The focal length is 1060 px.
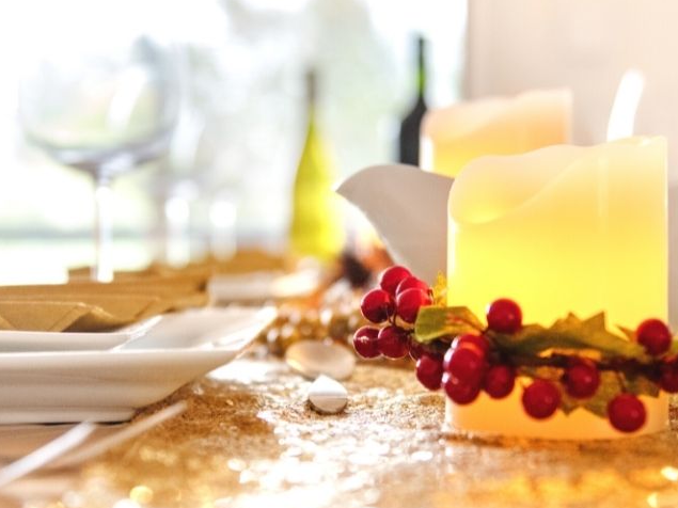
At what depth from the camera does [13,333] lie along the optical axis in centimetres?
44

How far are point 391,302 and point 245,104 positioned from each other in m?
2.45

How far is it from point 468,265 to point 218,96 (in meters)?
2.47

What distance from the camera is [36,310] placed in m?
0.51

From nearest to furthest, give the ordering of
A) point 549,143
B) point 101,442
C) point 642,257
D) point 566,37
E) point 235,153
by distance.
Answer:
point 101,442 < point 642,257 < point 549,143 < point 235,153 < point 566,37

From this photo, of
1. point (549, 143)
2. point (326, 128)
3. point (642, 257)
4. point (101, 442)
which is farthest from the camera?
point (326, 128)

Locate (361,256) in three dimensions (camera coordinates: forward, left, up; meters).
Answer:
(1.43, -0.03, 0.00)

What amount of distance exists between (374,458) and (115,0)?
472 millimetres

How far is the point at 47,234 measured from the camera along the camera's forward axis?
110 inches

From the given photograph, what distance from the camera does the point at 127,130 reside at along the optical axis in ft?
2.51

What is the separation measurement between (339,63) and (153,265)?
2227 mm

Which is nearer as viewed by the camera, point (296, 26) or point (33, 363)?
point (33, 363)

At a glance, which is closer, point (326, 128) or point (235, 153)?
point (235, 153)

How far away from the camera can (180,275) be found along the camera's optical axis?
70cm

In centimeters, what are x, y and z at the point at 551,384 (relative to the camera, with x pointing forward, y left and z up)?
(37, -8, -5)

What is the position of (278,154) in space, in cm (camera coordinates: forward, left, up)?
(294, 17, 28)

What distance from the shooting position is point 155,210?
2.78m

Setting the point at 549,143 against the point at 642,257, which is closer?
the point at 642,257

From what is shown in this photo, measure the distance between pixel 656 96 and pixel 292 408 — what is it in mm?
1689

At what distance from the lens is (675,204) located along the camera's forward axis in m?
0.52

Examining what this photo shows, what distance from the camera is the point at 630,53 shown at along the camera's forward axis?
234cm

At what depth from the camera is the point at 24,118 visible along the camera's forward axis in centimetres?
75

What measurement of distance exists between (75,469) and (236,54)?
2591 millimetres
